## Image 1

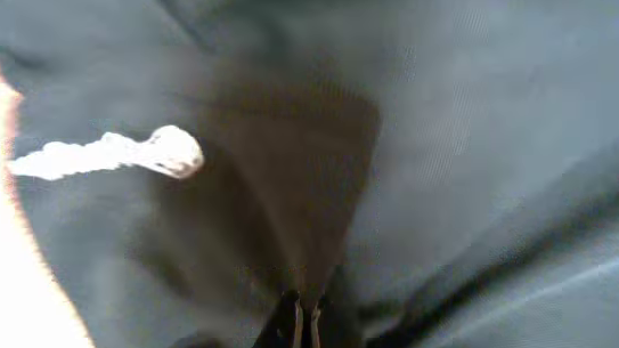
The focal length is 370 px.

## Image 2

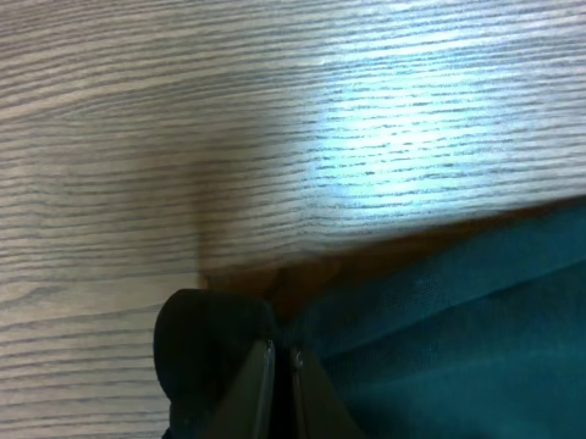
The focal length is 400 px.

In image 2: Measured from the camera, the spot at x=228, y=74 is 17.6 centimeters away.
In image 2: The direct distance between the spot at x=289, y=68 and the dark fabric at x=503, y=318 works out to 14.9 centimeters.
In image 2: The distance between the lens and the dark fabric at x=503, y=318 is 18.2 centimeters.
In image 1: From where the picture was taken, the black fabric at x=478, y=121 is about 12.3 centimeters away.
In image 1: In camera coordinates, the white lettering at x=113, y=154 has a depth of 13.6 centimeters.
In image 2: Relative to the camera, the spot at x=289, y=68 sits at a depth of 17.6 centimeters.
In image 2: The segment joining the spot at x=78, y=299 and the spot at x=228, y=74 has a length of 13.1 centimeters.
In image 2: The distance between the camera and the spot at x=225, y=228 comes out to 18.7 centimeters.
